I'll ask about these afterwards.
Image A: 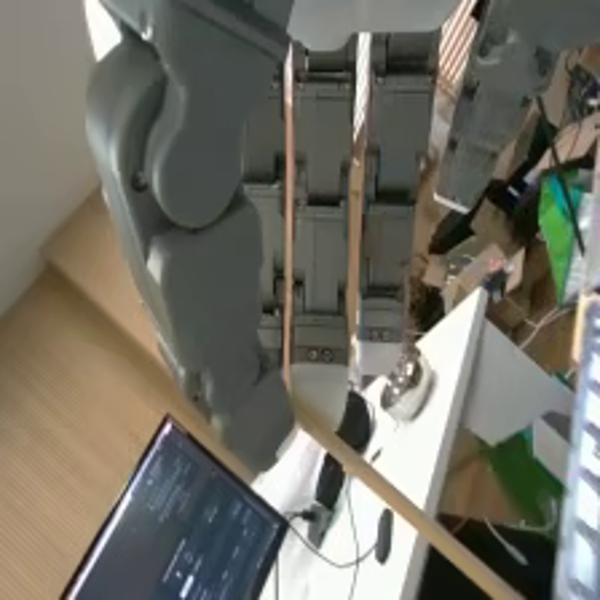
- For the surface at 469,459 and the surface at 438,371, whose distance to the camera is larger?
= surface at 469,459
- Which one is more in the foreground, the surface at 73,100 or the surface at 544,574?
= surface at 544,574
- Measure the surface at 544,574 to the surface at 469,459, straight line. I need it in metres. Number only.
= 1.31
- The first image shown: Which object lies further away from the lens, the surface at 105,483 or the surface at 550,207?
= surface at 105,483
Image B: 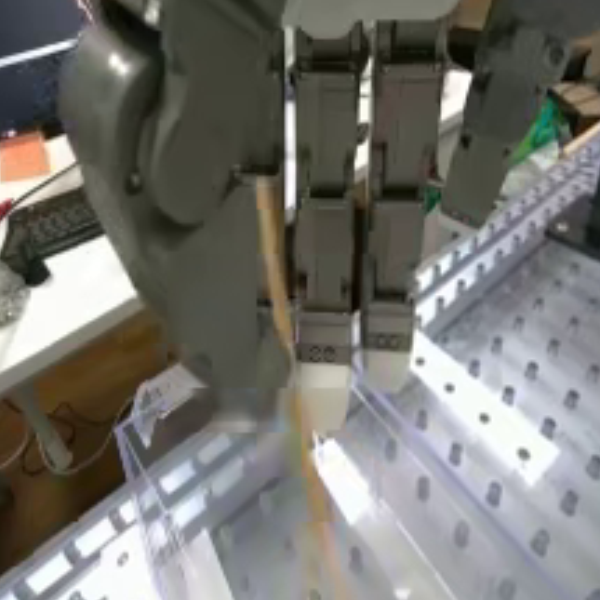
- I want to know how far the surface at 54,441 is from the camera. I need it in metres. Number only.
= 1.29
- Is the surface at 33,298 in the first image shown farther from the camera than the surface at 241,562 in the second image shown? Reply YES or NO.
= YES
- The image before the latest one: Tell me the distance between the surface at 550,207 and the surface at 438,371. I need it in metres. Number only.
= 1.33
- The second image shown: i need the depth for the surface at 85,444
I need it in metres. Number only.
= 1.34
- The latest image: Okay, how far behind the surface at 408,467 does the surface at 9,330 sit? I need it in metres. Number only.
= 0.30
